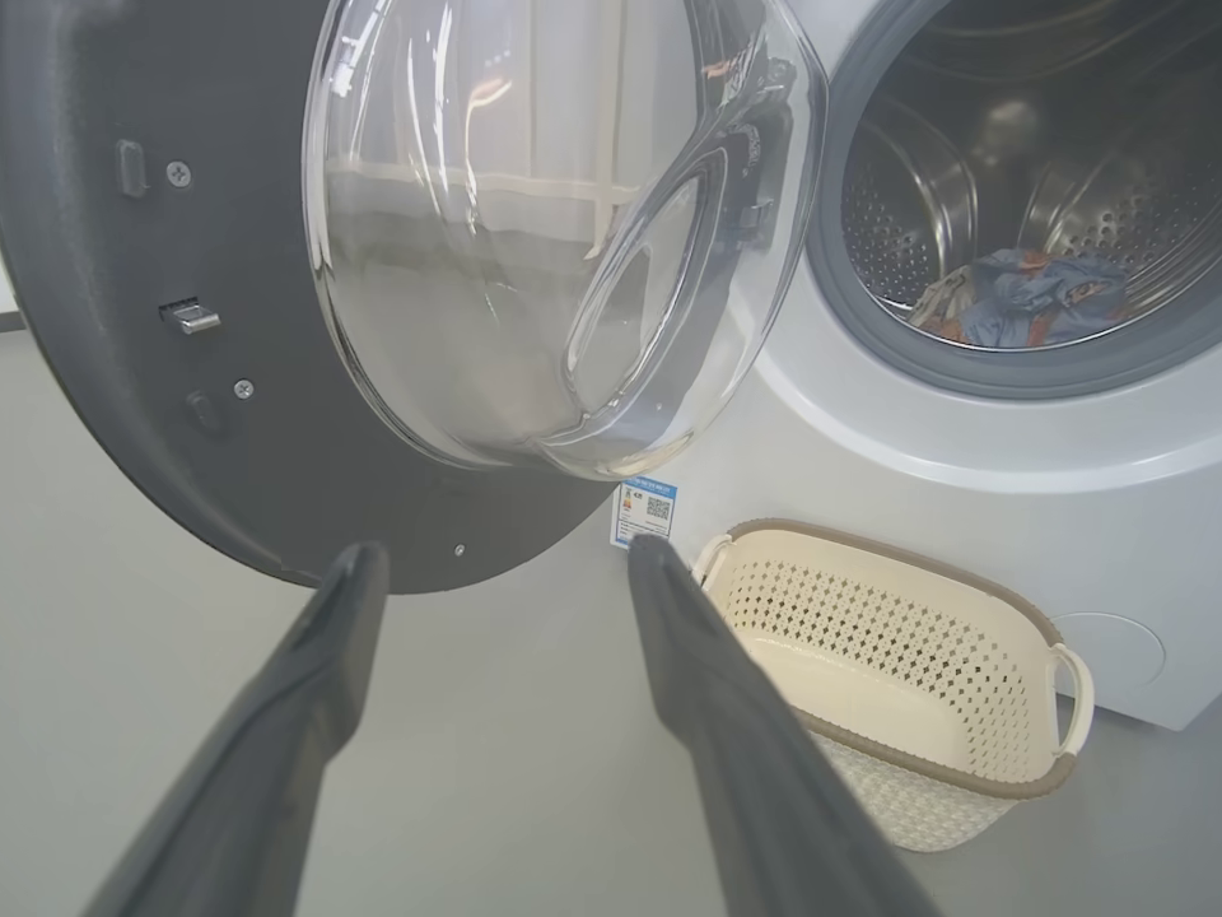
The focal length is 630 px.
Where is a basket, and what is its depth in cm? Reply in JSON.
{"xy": [908, 653], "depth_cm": 58.9}
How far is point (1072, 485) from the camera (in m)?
0.474
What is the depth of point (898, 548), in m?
0.569
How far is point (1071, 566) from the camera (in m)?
0.500
